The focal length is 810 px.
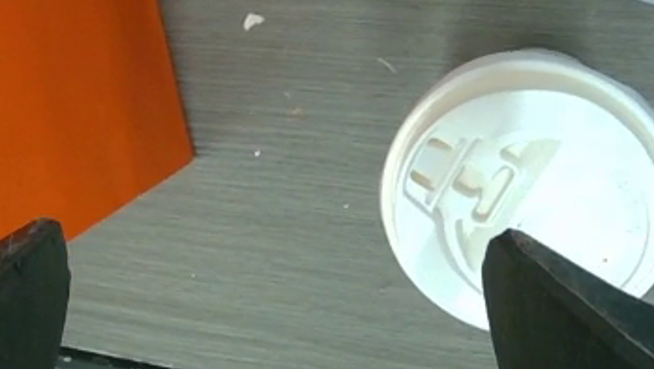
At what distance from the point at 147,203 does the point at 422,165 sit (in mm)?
212

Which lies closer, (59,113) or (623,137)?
(623,137)

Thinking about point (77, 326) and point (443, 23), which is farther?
point (77, 326)

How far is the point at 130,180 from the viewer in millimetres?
344

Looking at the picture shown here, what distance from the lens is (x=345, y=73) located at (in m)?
0.367

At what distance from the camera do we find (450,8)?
0.347 m

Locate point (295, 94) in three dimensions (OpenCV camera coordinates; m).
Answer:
(-0.015, -0.042, 0.377)

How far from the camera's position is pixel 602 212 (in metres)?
0.237

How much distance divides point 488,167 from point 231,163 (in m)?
0.183

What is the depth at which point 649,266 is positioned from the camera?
240 mm

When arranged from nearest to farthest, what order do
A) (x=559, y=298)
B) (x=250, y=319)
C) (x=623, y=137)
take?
1. (x=559, y=298)
2. (x=623, y=137)
3. (x=250, y=319)

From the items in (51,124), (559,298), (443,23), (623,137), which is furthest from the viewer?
(443,23)

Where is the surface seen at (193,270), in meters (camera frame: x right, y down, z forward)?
(-0.069, 0.044, 0.422)

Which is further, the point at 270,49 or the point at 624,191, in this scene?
the point at 270,49

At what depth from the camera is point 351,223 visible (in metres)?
0.390

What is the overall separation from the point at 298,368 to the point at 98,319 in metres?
0.116

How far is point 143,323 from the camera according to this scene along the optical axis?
44.1 centimetres

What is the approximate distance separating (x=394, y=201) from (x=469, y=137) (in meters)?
0.032

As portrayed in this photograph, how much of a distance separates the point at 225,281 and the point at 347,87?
0.123 m

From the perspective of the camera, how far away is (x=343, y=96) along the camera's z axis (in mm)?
371

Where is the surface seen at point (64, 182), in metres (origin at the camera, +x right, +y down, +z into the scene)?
(-0.099, -0.001, 0.303)

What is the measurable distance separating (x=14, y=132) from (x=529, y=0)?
211mm

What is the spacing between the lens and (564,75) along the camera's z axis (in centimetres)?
23.4
